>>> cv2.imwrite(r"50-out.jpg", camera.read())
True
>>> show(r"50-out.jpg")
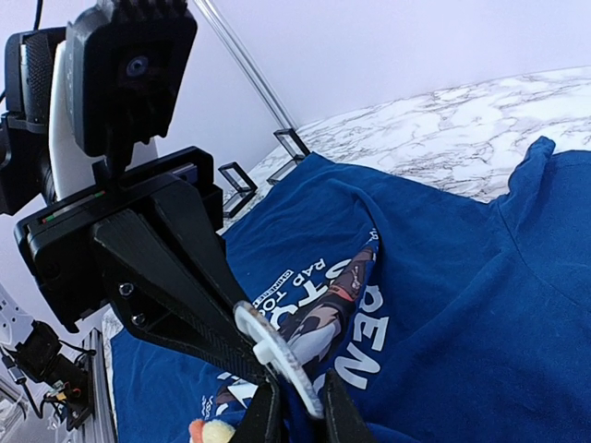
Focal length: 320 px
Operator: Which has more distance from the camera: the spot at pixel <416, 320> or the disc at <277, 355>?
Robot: The spot at pixel <416, 320>
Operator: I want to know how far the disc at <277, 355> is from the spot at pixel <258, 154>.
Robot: 78.6 centimetres
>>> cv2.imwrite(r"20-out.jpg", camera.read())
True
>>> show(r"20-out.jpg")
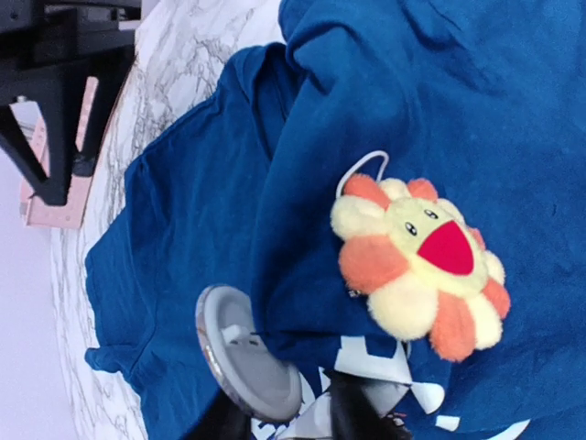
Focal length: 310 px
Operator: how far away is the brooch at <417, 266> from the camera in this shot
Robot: 7.8 centimetres
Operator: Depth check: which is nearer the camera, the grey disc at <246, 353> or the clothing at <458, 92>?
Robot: The grey disc
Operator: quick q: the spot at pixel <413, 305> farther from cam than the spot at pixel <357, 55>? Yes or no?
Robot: No
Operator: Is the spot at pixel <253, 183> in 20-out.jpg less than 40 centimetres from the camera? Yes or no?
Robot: Yes
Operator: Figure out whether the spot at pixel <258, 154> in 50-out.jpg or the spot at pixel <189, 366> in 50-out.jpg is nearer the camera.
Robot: The spot at pixel <189, 366> in 50-out.jpg
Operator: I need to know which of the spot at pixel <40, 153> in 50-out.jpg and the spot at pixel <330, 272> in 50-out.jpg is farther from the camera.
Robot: The spot at pixel <330, 272> in 50-out.jpg
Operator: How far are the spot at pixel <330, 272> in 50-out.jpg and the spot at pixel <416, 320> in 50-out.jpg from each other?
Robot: 10.7 centimetres
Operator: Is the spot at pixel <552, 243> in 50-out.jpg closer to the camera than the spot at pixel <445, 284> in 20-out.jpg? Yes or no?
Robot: No
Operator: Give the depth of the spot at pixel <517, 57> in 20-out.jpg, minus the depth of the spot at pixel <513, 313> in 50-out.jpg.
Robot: -4.7 centimetres
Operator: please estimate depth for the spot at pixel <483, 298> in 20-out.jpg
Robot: 7.6 centimetres
